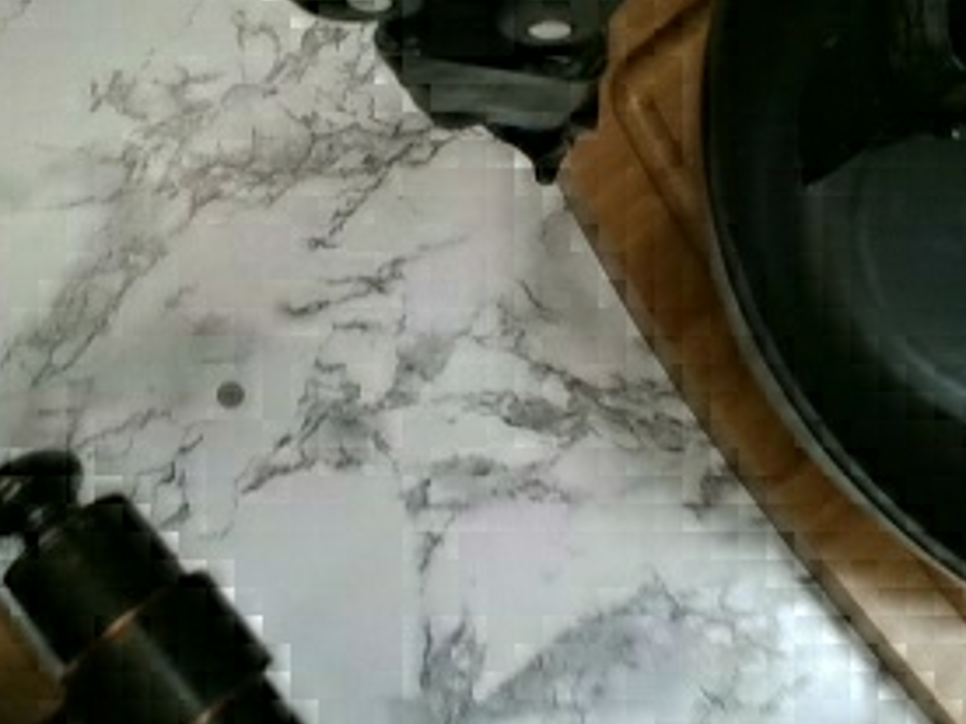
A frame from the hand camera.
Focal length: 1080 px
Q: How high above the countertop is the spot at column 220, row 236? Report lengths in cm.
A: 0.0 cm
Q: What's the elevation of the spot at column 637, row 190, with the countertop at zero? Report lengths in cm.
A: 1.9 cm
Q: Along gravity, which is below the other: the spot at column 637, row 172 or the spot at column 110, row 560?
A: the spot at column 637, row 172
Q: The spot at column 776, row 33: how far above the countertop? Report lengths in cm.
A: 6.7 cm
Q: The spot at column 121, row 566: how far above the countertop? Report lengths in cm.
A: 8.7 cm
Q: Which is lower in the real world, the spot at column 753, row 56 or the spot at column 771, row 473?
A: the spot at column 771, row 473
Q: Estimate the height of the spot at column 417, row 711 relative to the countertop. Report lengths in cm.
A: 0.0 cm
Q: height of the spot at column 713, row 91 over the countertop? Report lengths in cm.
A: 8.5 cm
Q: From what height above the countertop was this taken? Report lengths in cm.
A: 24.8 cm
